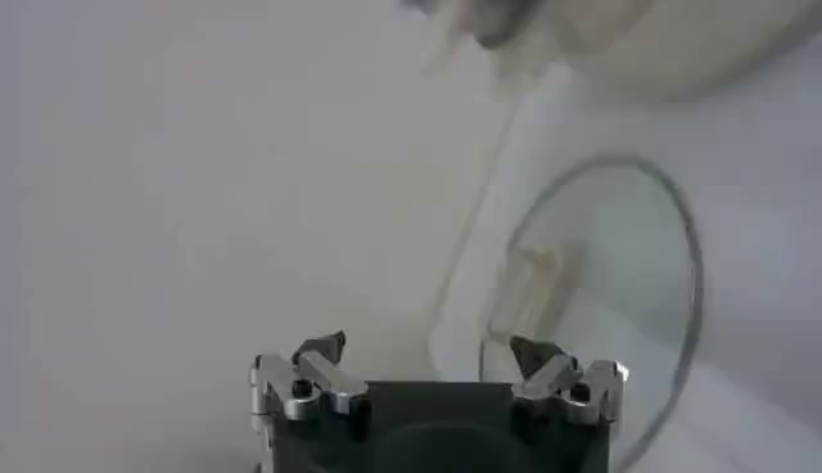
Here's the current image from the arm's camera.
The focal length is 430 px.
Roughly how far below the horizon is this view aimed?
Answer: 12°.
